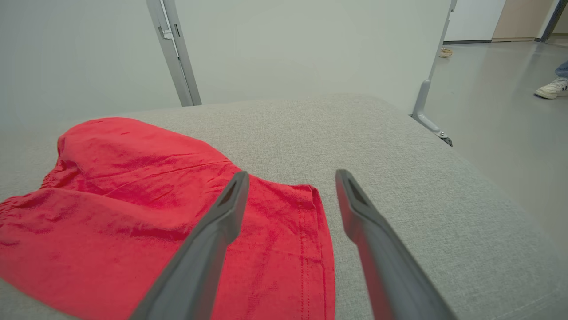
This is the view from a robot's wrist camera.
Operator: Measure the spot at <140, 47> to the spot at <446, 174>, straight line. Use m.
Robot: ~0.809 meters
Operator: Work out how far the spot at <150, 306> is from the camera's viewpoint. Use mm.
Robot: It's roughly 50 millimeters from the lens.
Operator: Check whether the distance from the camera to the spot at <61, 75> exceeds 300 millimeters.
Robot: Yes.
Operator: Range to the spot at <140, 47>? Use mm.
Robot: 637 millimeters from the camera.
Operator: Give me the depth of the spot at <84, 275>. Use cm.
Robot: That's 17.0 centimeters.
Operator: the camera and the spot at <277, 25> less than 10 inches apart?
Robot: No.
